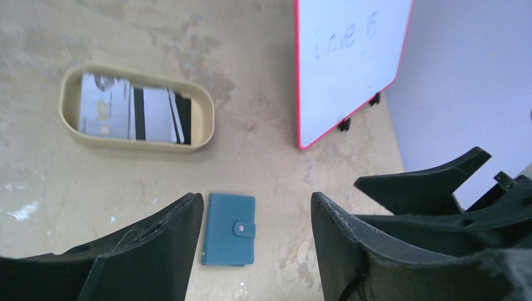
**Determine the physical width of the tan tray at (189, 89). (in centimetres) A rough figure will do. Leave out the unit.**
11

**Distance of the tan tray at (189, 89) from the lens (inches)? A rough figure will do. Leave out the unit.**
17

